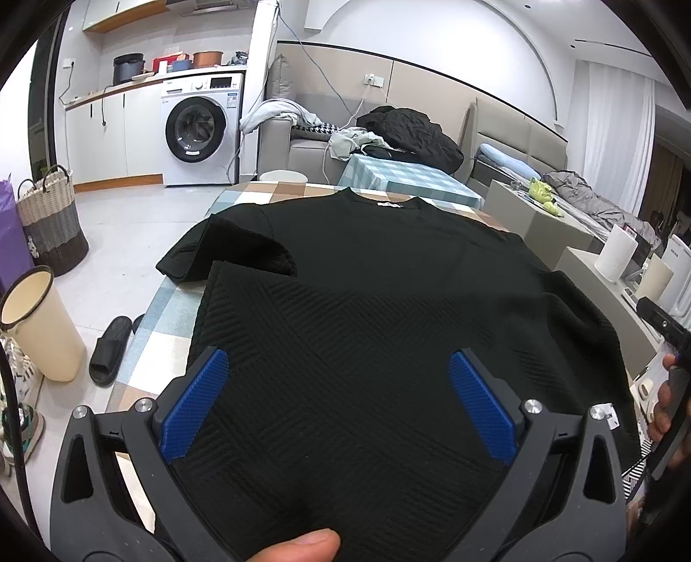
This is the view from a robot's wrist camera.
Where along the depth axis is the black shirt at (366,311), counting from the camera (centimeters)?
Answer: About 33.7 cm
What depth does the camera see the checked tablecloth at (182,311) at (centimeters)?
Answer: About 32.1 cm
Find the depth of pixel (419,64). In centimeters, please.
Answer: About 230.6 cm
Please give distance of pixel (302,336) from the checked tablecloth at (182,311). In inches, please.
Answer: About 7.0 in
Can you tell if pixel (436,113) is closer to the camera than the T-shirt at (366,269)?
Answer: No
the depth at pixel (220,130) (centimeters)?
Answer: About 193.2 cm
